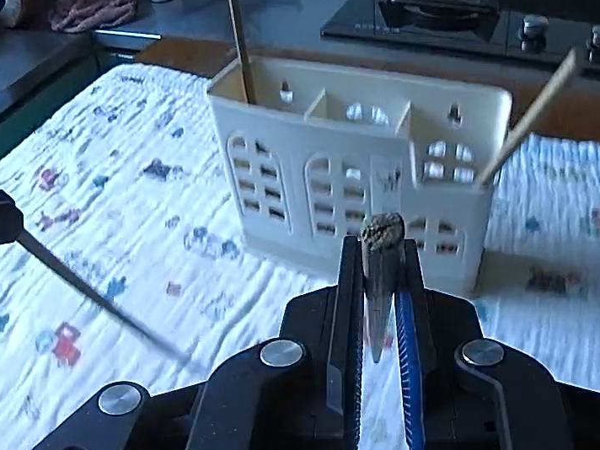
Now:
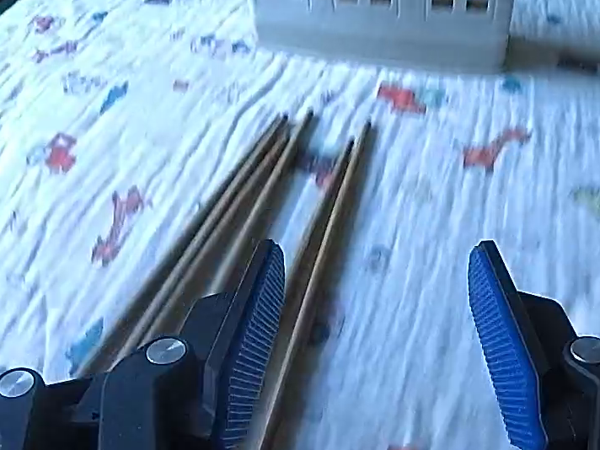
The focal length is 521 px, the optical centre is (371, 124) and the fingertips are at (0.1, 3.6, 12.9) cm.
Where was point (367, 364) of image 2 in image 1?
out of view
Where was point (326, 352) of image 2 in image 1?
out of view
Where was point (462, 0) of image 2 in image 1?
[432, 244]
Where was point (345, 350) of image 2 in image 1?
out of view
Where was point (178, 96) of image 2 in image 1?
[171, 301]
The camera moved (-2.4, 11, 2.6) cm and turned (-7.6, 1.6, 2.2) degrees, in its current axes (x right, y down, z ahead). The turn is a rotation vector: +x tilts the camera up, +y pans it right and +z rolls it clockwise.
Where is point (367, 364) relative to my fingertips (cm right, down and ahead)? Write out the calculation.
Same point in image 1: out of view, so can't triangulate
Depth by eye ≈ 20.1 cm
Right of the camera ≈ -0.1 cm
Down from the camera ≈ 10.0 cm
From the fingertips = (right, down, depth) - fingertips = (-0.1, 10.0, 20.1) - (0.1, 3.6, 12.9) = (-0.2, 6.4, 7.2) cm
Between the fingers? no
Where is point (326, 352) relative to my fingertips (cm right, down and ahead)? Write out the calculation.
Same point in image 1: out of view, so can't triangulate
Depth by eye ≈ 20.5 cm
Right of the camera ≈ -1.9 cm
Down from the camera ≈ 9.6 cm
From the fingertips = (right, down, depth) - fingertips = (-1.9, 9.6, 20.5) - (0.1, 3.6, 12.9) = (-2.0, 6.0, 7.6) cm
Between the fingers? no
